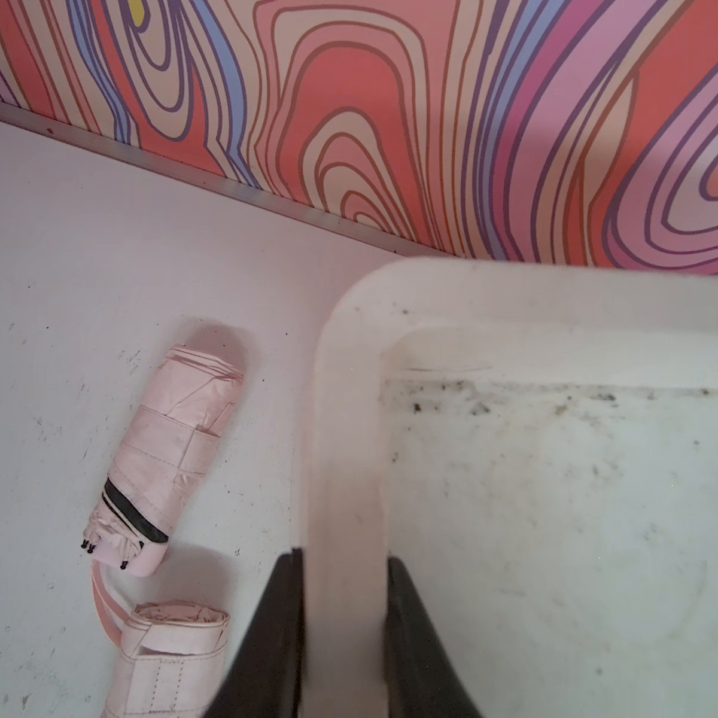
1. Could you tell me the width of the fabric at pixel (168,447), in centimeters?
Just about 6.4 centimeters.
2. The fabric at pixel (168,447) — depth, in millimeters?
Maybe 294 millimeters.
